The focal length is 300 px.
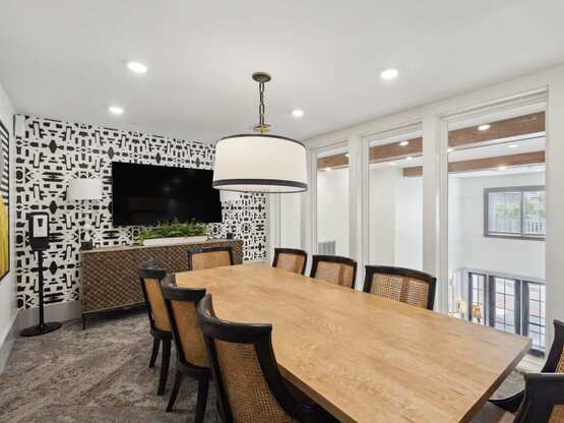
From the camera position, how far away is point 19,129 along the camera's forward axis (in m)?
3.58

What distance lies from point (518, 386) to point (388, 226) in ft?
6.63

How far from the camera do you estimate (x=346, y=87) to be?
273 centimetres

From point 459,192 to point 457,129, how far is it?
660mm

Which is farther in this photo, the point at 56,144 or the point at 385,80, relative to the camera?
the point at 56,144

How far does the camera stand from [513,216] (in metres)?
2.69

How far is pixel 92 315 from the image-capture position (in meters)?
3.95

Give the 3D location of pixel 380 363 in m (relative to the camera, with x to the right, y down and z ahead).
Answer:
(0.38, 0.58, 1.13)

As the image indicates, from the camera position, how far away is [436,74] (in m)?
2.42

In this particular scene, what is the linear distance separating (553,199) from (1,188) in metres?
4.58

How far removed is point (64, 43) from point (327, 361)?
2.53 m

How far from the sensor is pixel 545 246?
234 centimetres

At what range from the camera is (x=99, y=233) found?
4111mm

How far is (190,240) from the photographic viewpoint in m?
4.47

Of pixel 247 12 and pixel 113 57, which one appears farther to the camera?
pixel 113 57

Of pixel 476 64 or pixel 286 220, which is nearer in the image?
pixel 476 64

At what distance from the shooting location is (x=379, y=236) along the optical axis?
3925 mm

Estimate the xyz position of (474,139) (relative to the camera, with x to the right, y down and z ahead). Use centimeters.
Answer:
(196, -73, 295)

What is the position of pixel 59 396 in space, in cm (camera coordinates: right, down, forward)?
(-163, 136, 231)

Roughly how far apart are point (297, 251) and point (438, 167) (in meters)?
1.74

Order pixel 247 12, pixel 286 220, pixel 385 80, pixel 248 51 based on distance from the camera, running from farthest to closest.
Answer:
pixel 286 220
pixel 385 80
pixel 248 51
pixel 247 12

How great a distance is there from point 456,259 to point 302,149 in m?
2.26

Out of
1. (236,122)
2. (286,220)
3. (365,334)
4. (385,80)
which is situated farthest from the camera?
(286,220)
